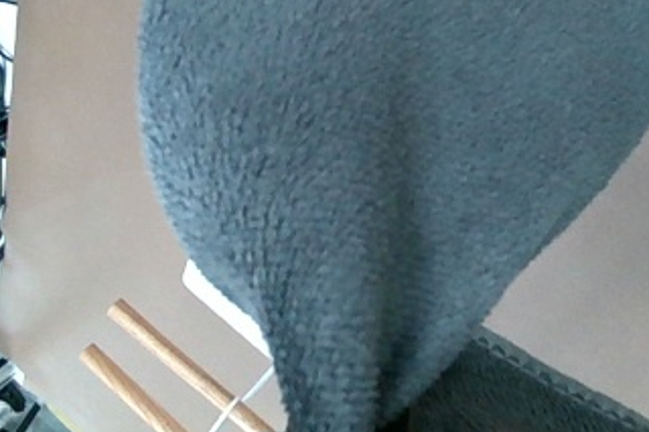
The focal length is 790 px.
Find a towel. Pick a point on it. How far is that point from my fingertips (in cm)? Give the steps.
Where the fingertips would meet: at (358, 394), depth ~ 16.4 cm
Towel: at (394, 149), depth ~ 12.4 cm
Forward = object depth - fingertip depth = 12.4 - 16.4 = -4.0 cm
Right of the fingertips ~ 0.8 cm
Down from the fingertips ~ -5.3 cm
Distance = sqrt(forward**2 + right**2 + down**2) = sqrt((-4.0)**2 + 0.8**2 + (-5.3)**2) = 6.7 cm
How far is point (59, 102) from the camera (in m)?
0.695
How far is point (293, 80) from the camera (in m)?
0.120
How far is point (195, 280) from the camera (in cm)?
71.7
